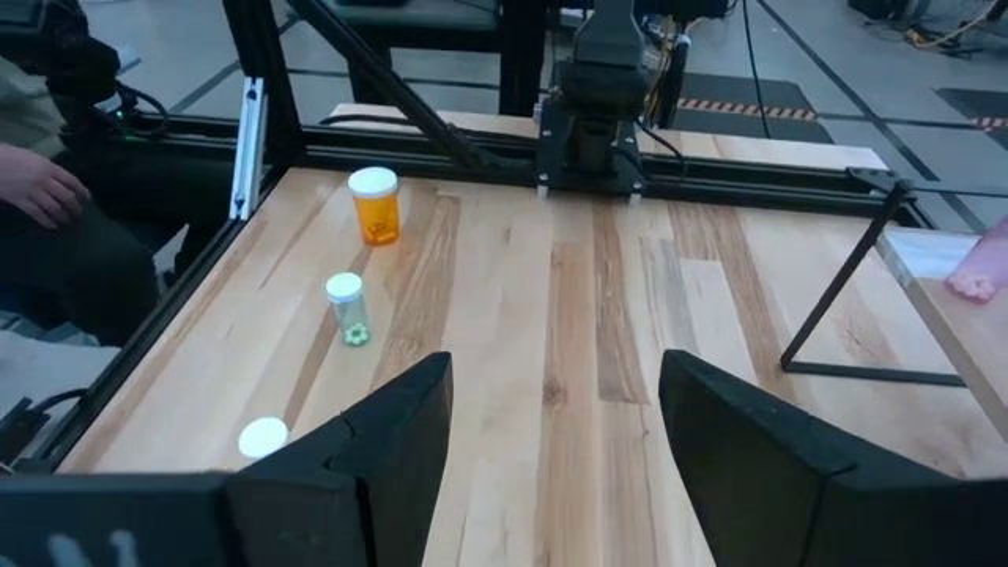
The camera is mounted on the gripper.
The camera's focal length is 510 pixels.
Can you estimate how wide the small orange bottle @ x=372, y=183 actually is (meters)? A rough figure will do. Roughly 0.04m.
